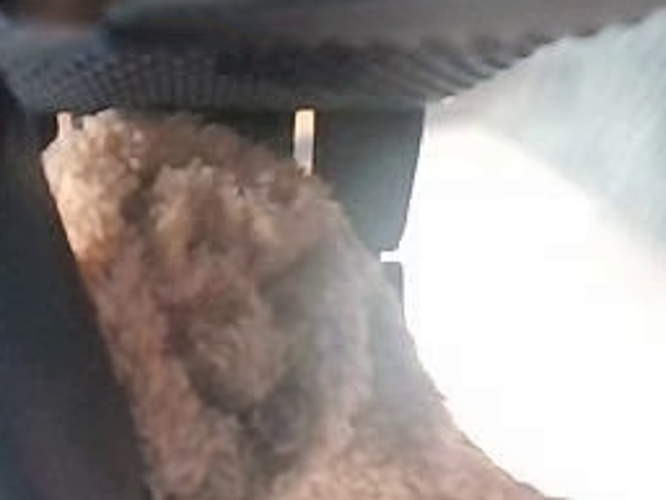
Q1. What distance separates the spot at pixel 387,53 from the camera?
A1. 73 millimetres

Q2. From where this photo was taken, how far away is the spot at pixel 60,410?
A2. 72 millimetres

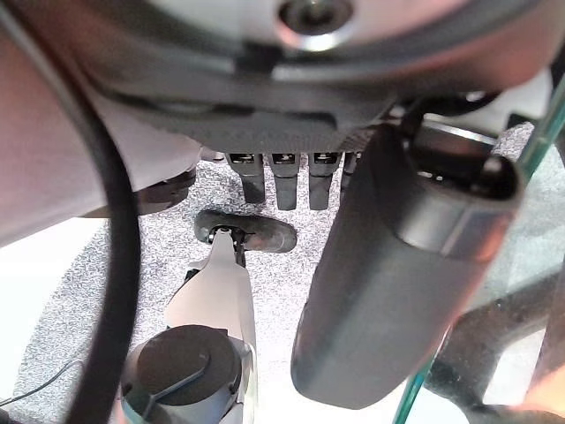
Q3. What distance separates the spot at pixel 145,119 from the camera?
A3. 66 millimetres

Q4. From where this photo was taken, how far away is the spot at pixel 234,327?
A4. 313 millimetres

